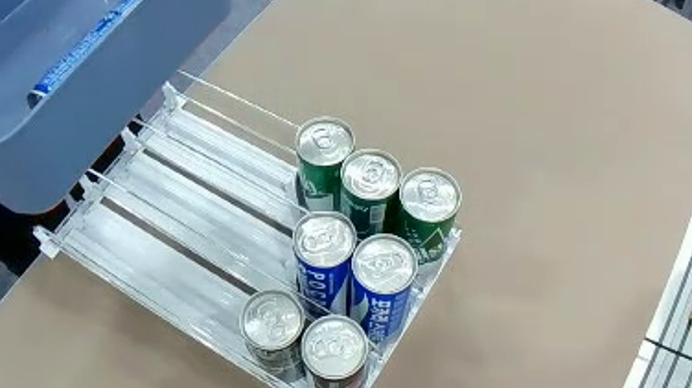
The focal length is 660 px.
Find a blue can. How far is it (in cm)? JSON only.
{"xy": [322, 236], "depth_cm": 53.0}
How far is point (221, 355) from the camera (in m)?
0.638
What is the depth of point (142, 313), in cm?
66.6
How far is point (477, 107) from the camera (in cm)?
74.4
